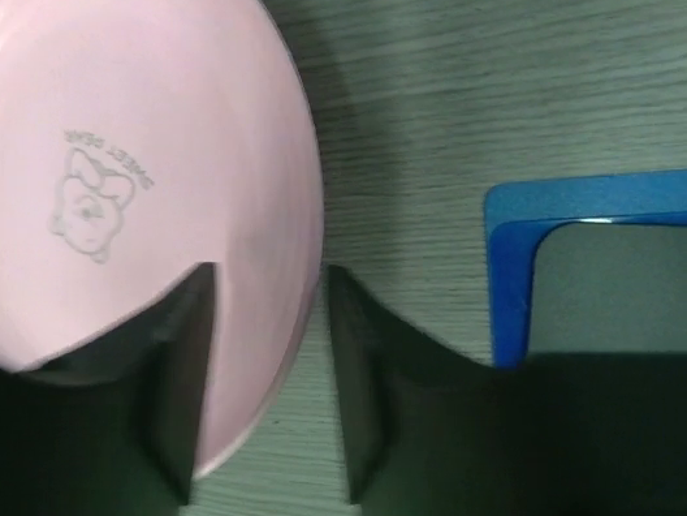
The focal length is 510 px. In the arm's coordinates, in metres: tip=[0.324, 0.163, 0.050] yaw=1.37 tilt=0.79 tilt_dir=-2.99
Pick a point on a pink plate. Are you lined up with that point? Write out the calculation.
Pink plate: at (93, 129)
Going straight down, the gripper lands at: (278, 271)
Error right in the image: about -0.071 m
Error up in the image: about 0.043 m
Image right, in the arm's axes = (cos(yaw), sin(yaw)) = (cos(1.37), sin(1.37)) = (0.199, 0.980)
Image up, in the arm's axes = (-sin(yaw), cos(yaw)) = (-0.980, 0.199)
Move = error right * image right + error up * image up = -0.071 * (0.199, 0.980) + 0.043 * (-0.980, 0.199) = (-0.056, -0.061) m
Target = tip + move = (0.324, 0.163) + (-0.056, -0.061) = (0.268, 0.102) m
Distance to move = sqrt((-0.056)^2 + (-0.061)^2) = 0.083 m
Lined up (within 0.02 m)? 0.083 >= 0.02, so no
